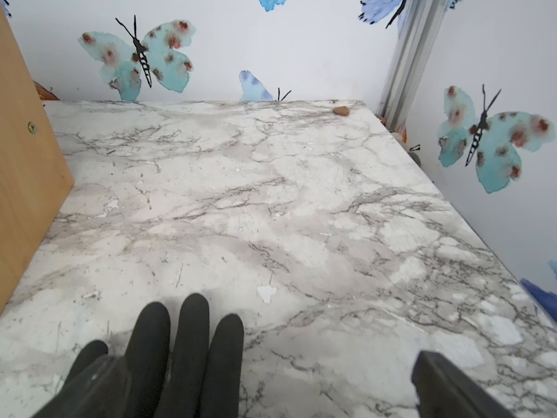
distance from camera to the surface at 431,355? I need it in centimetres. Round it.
10

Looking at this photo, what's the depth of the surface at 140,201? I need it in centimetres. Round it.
29

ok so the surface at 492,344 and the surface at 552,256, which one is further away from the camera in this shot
surface at 552,256

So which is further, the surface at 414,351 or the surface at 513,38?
surface at 513,38

